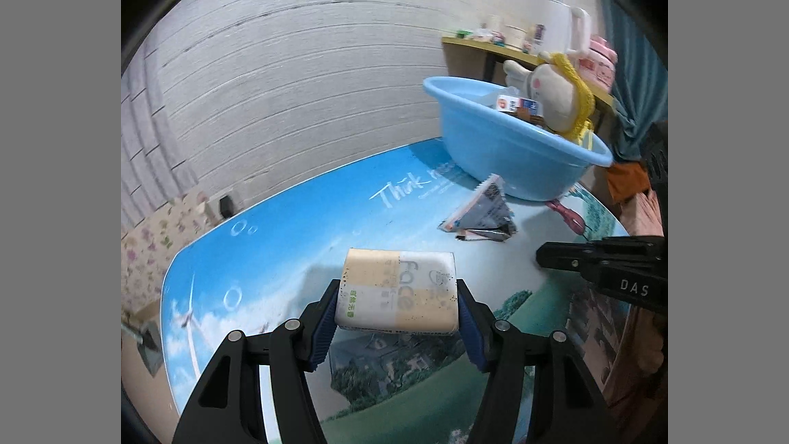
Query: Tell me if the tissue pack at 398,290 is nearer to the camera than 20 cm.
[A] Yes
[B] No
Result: [A]
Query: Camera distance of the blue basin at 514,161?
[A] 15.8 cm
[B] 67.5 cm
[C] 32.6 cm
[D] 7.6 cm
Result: [A]
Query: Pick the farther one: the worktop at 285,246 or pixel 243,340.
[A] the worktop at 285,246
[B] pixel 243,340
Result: [A]
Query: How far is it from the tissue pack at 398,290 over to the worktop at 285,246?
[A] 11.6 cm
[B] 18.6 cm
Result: [A]
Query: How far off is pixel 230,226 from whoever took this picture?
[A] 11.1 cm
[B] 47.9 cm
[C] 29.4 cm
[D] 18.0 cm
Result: [D]
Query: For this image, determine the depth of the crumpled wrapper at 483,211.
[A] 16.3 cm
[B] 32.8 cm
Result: [A]
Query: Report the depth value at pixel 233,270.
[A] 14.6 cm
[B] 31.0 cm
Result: [A]
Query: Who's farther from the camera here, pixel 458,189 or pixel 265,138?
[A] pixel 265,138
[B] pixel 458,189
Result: [A]
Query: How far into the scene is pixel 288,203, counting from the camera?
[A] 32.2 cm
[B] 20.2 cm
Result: [B]
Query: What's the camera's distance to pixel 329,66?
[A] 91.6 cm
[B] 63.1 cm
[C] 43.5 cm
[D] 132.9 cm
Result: [C]
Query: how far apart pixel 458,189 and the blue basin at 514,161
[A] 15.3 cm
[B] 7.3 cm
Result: [B]
